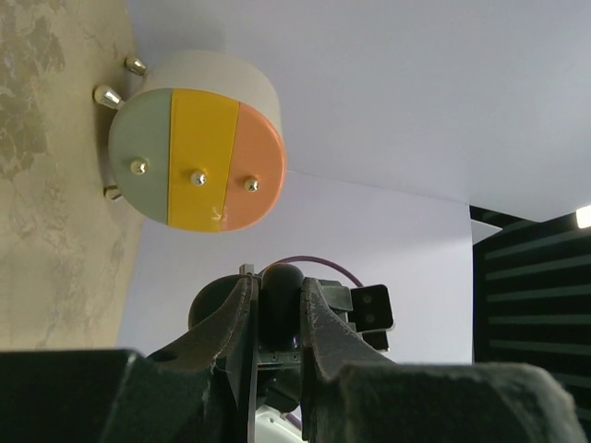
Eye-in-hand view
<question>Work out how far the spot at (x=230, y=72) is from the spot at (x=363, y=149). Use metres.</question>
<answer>0.441 m</answer>
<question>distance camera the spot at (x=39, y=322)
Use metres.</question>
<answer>0.391 m</answer>
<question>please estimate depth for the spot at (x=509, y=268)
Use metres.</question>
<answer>2.439 m</answer>
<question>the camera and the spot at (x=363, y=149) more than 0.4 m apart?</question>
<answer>Yes</answer>
